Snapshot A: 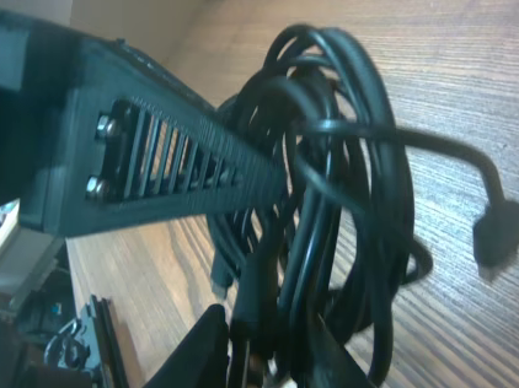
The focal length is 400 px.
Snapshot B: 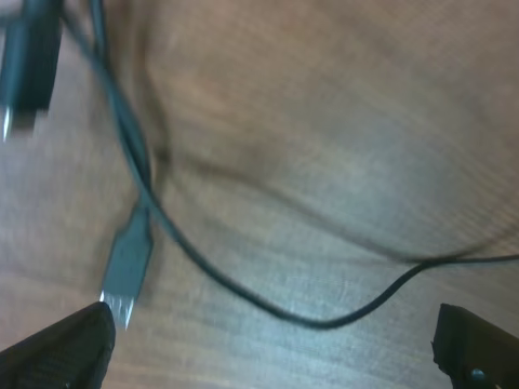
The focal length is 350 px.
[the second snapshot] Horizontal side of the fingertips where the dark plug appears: left
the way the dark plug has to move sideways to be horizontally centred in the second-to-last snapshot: left.
